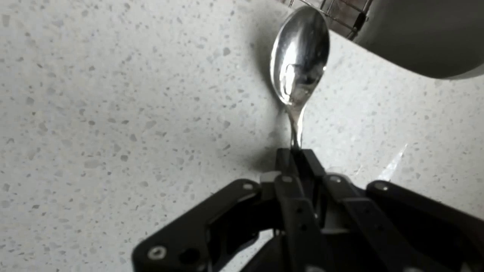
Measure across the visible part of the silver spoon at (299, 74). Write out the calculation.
True span ≈ 3.0 cm
Edges: (270, 64), (319, 81)
Span in the image = sqrt((319 - 270)^2 + (81 - 64)^2) = 52 px
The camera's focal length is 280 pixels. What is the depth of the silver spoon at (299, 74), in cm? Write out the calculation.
Distance = focal length * true span / span in the image = 280 * 3.0 / 52 = 16.2 cm
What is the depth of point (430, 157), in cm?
19.7
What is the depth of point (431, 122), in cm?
19.1
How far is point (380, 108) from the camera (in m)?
0.179
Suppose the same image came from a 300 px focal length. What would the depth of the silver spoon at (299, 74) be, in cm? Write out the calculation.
Distance = focal length * true span / span in the image = 300 * 3.0 / 52 = 17.3 cm
